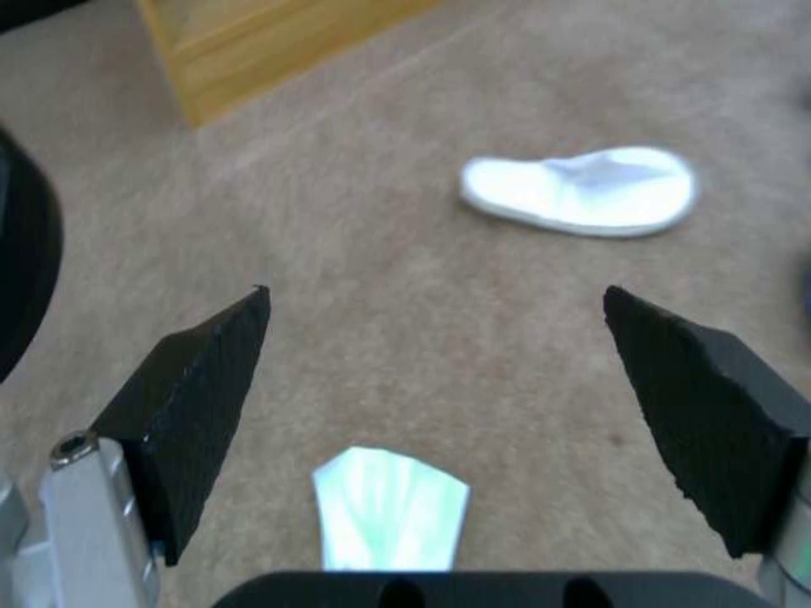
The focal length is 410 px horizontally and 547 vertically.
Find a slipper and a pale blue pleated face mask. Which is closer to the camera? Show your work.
Slipper: at (621, 191), depth: about 46.2 cm
Pale blue pleated face mask: at (389, 509), depth: about 33.0 cm
Comparison: 33.0 < 46.2
Closer to the camera: pale blue pleated face mask
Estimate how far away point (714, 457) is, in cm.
8.4
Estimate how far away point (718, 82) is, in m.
0.581
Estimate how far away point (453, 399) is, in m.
0.387
